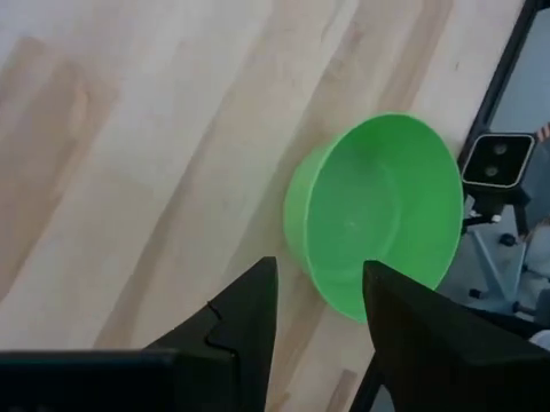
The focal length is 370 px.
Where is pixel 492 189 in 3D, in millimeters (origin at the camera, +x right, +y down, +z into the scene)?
(153, -12, 256)

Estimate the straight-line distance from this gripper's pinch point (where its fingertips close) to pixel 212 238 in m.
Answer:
0.137

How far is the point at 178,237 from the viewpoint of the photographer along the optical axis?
22.4 centimetres

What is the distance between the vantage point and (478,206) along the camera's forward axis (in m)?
0.270

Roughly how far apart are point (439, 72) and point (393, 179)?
0.104 metres

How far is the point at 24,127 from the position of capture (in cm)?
18.1

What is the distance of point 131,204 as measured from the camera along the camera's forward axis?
208mm

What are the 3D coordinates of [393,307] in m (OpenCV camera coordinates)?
(0.027, 0.023, 0.082)

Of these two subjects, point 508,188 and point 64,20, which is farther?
point 508,188

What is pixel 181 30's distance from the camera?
0.698 feet

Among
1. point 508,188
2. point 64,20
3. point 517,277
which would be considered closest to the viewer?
point 64,20

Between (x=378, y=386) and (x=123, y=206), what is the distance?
25.1 centimetres

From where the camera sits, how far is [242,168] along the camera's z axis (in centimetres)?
24.2

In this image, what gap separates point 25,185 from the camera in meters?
0.182

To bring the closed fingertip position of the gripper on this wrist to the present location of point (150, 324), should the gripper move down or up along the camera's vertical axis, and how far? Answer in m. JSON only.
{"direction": "down", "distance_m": 0.049}

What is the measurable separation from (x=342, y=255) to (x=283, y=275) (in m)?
0.044

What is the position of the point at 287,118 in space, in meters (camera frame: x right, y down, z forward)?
(0.008, -0.058, 0.247)

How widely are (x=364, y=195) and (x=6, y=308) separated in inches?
8.72

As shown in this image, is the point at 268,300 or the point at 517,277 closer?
the point at 268,300

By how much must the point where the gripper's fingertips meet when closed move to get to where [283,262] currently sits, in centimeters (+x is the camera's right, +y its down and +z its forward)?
(-0.8, 2.0, 15.1)

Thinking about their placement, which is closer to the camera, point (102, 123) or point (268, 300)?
point (268, 300)

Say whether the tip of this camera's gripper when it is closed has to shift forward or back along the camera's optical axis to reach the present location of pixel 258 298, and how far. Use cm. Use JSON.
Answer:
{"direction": "back", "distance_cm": 3.0}

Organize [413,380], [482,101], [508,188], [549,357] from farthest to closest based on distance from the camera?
[482,101] → [508,188] → [413,380] → [549,357]

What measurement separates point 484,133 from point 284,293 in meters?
0.199

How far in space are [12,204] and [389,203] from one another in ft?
0.761

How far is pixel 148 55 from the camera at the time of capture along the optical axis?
21.0 centimetres

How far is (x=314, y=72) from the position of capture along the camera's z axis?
0.251m
